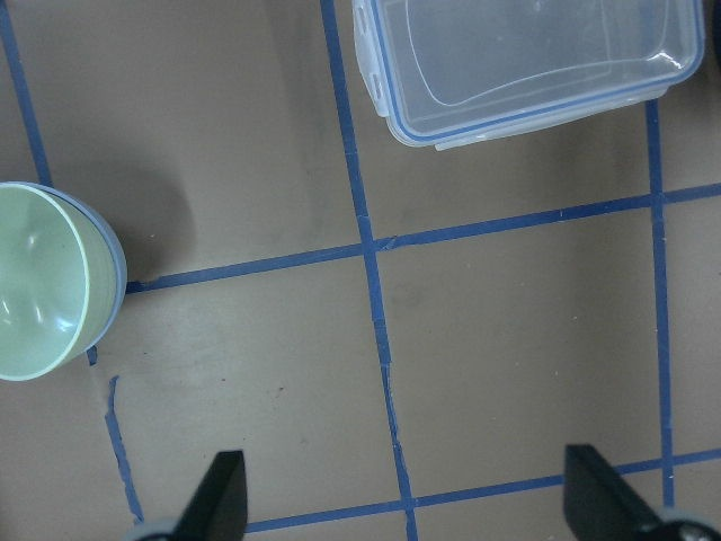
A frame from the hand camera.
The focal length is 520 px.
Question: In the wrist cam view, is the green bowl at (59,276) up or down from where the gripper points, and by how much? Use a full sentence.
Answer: The up/down offset of the green bowl from the tool axis, in the gripper's own frame, is 2.3 cm up.

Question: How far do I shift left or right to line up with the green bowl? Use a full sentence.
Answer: Taken left-right from the claw, the green bowl is located 26.2 cm left.

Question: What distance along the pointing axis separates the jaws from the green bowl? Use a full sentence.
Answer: Moving straight along its axis, the tool tip reaches the level of the green bowl after 27.3 cm.

